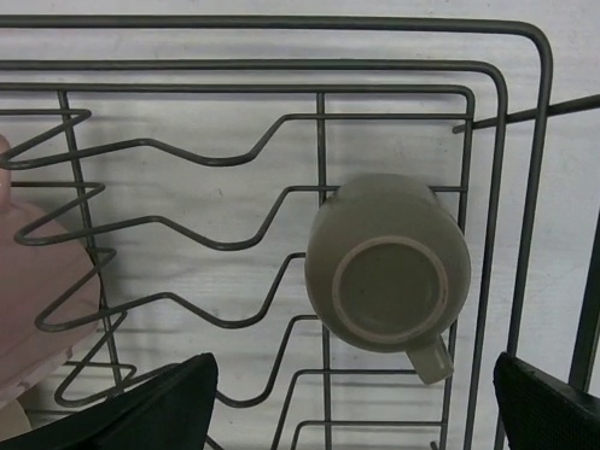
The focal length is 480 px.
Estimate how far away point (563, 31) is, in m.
0.21
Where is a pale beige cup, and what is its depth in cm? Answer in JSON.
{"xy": [388, 256], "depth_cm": 16.1}
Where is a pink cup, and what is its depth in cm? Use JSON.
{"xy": [10, 280], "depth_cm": 17.5}
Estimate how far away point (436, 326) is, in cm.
17.1
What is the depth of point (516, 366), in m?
0.13
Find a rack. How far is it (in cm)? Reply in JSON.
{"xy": [315, 187], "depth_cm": 22.1}
